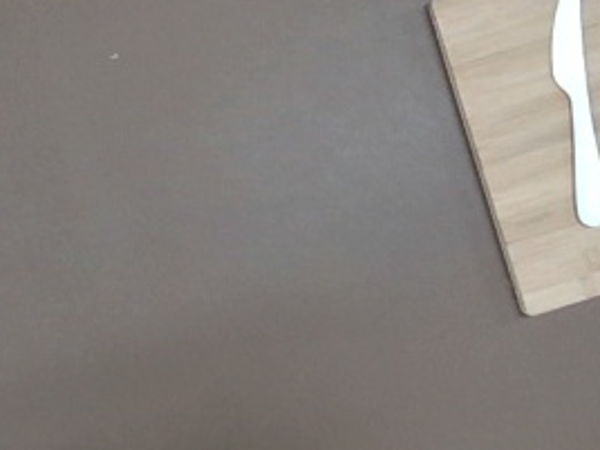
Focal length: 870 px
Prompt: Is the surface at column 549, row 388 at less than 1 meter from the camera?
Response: Yes.

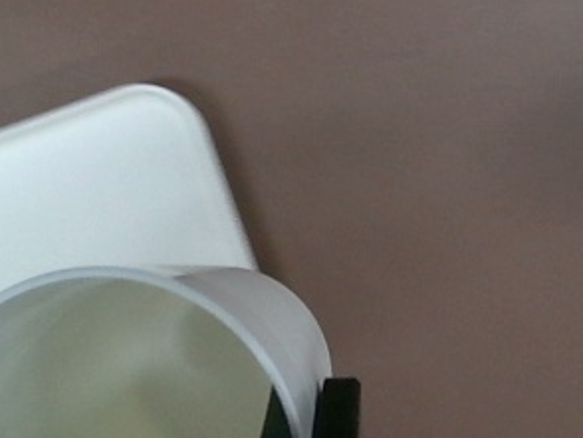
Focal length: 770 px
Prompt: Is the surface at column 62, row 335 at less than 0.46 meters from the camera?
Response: Yes.

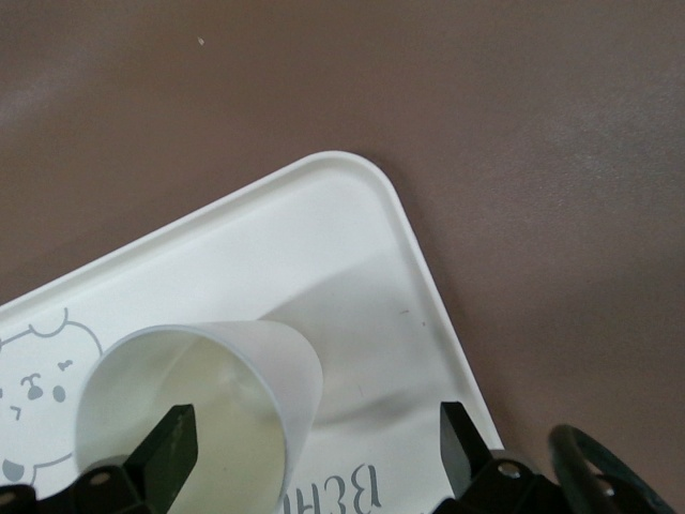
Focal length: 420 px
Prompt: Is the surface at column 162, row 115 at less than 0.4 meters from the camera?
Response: Yes.

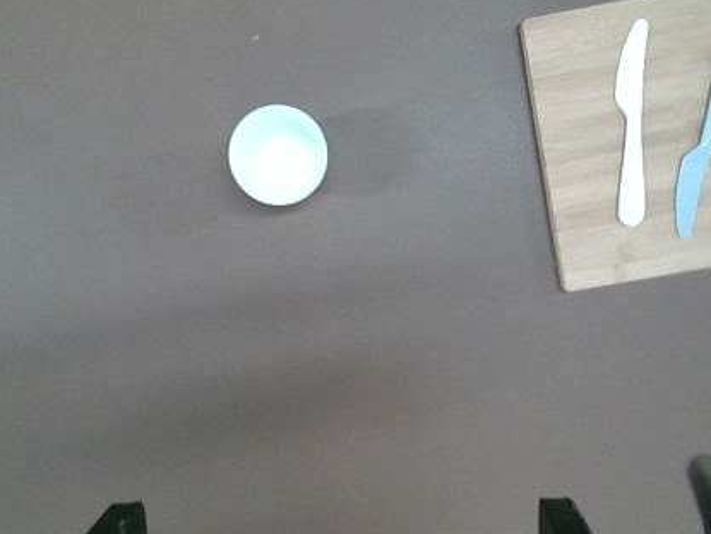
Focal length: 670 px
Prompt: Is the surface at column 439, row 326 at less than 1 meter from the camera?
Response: Yes.

